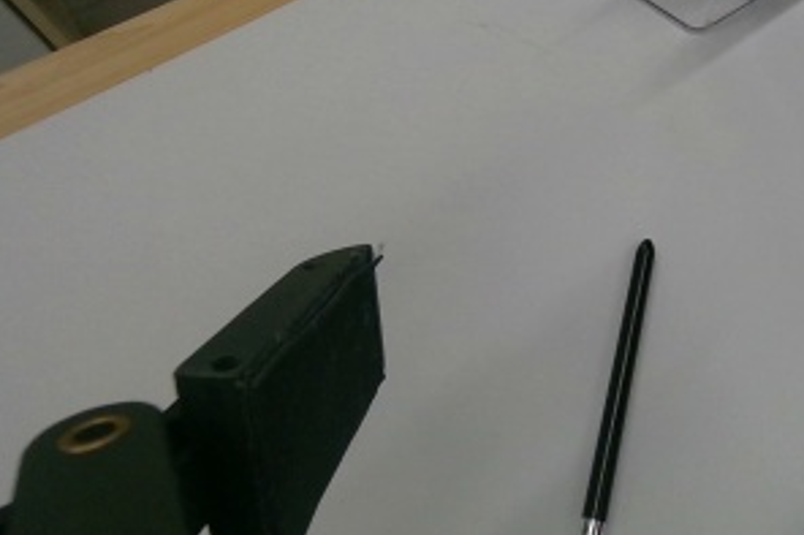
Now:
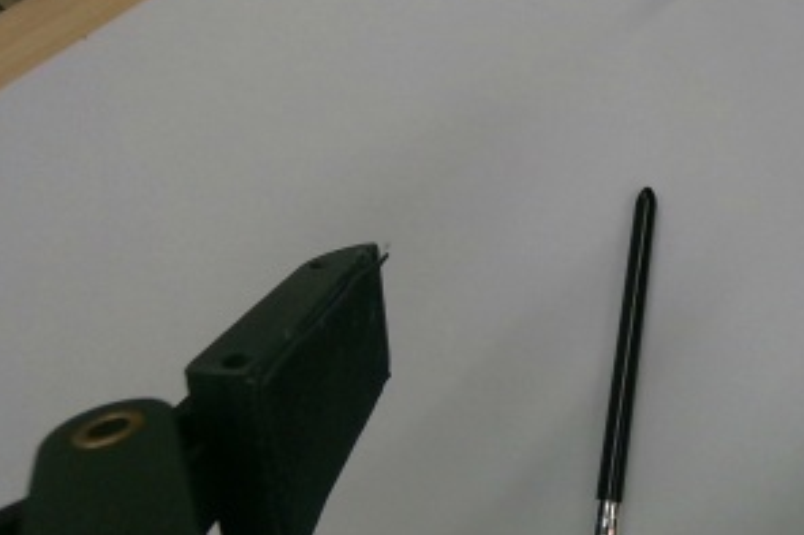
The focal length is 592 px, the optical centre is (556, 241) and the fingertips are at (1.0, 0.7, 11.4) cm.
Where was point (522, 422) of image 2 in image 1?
[517, 441]
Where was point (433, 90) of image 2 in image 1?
[454, 141]
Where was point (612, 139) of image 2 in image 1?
[617, 195]
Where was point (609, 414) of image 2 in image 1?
[600, 436]
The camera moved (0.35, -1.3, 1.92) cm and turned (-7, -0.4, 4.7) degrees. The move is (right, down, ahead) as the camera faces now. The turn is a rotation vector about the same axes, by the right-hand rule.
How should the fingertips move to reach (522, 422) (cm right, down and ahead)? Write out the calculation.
In image 1: (517, 441)
Lens distortion: small
With the camera's turn undone = (517, 441) rotated by (7, 0.4, -4.7) degrees = (535, 365)
Disparity in y = 365 − 422 = -57 px
Pixels from centre = 365 − 241 = 124 px
Depth = (focal length × move down − pixels from centre × move ahead) ÷ disparity = (592 × (-1.3) − 124 × 1.92) ÷ (-57) = (-769.6 − 238.08) ÷ (-57) = -1007.68 ÷ (-57) = 17.7 cm
Right of the camera = (x − centre x) × depth ÷ focal length = (522 − 556) × 17.7 ÷ 592 = -1.0 cm
Down from the camera = (y − centre y) × depth ÷ focal length = (422 − 241) × 17.7 ÷ 592 = 5.4 cm
From the fingertips = (right, down, depth) − fingertips = (-1.0, 5.4, 17.7) − (1.0, 0.7, 11.4) = (-2.0, 4.7, 6.3) cm
Between the fingers? no
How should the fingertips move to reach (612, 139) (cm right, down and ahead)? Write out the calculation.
In image 1: (617, 195)
Lens distortion: small
With the camera's turn undone = (617, 195) rotated by (7, 0.4, -4.7) degrees = (615, 116)
Disparity in y = 116 − 139 = -23 px
Pixels from centre = 116 − 241 = -125 px
Depth = (focal length × move down − pixels from centre × move ahead) ÷ disparity = (592 × (-1.3) − (-125) × 1.92) ÷ (-23) = (-769.6 − (-240)) ÷ (-23) = -529.6 ÷ (-23) = 23.0 cm
Right of the camera = (x − centre x) × depth ÷ focal length = (612 − 556) × 23.0 ÷ 592 = 2.2 cm
Down from the camera = (y − centre y) × depth ÷ focal length = (139 − 241) × 23.0 ÷ 592 = -4.0 cm
From the fingertips = (right, down, depth) − fingertips = (2.2, -4.0, 23.0) − (1.0, 0.7, 11.4) = (1.2, -4.7, 11.6) cm
Between the fingers? no
